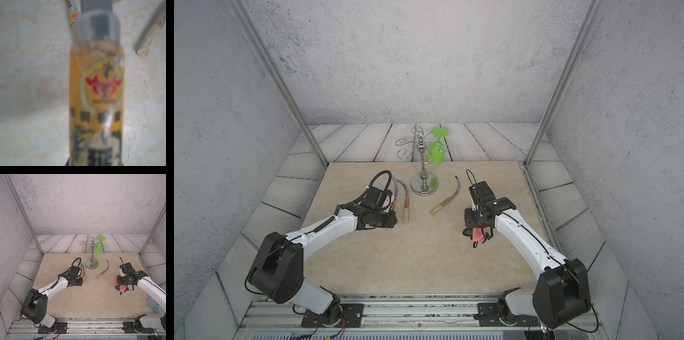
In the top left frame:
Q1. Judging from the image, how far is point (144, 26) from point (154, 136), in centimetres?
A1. 23.3 cm.

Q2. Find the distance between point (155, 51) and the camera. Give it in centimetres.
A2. 20.4 cm.

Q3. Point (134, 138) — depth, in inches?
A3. 7.3 in.

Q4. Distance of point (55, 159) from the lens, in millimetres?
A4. 159 mm.

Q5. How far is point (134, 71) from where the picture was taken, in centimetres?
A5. 19.2 cm.

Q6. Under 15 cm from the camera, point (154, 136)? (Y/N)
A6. N.

